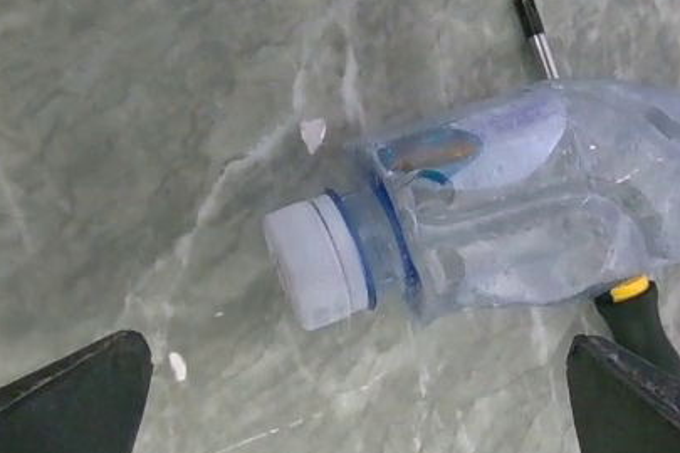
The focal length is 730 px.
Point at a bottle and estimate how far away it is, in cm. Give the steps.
Position in the image: (573, 183)
Edges: (502, 98), (565, 300)
Size in the image = √((565 - 502)² + (300 - 98)²) = 212 px
Actual size ≈ 6.2 cm
Distance = focal length × actual size / size in the image = 730 × 6.2 / 212 = 21.3 cm
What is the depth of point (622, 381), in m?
0.116
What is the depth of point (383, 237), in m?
0.180
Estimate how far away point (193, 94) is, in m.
0.193
